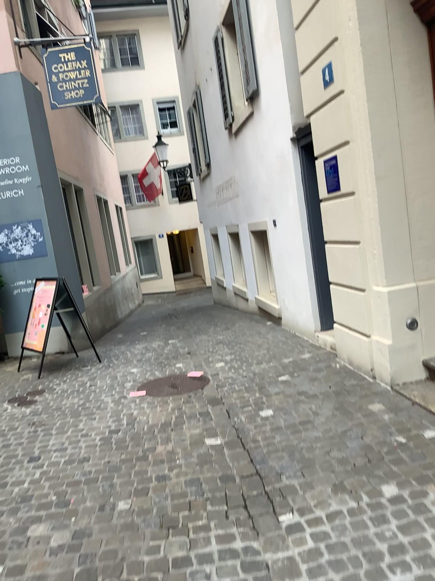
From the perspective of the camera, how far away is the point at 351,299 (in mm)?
3965

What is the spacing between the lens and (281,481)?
8.67ft

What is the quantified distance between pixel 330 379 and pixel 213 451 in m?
1.36

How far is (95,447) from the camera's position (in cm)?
333

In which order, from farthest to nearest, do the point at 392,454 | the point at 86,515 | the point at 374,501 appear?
the point at 392,454 > the point at 86,515 > the point at 374,501

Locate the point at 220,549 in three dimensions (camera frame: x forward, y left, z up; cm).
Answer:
(217, -1, -119)

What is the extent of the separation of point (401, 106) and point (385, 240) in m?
0.95

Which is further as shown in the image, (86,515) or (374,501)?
(86,515)

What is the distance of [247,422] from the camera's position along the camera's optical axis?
3473mm

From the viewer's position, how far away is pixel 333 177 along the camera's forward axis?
3.98m

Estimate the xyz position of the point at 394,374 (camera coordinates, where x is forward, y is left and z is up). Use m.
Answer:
(3.63, -1.33, -0.68)

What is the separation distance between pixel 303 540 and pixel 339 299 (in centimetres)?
236

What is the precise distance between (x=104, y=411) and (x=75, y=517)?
5.12ft

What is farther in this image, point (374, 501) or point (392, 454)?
point (392, 454)

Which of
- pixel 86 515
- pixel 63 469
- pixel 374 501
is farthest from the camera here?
pixel 63 469

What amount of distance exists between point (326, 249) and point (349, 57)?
5.25ft

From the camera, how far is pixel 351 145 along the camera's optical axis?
3605 millimetres

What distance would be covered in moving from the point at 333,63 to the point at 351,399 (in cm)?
252

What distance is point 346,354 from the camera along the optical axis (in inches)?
166

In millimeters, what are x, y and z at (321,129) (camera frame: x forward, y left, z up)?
(4012, -874, 1283)

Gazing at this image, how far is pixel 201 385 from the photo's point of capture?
14.7 ft

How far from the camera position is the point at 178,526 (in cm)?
235
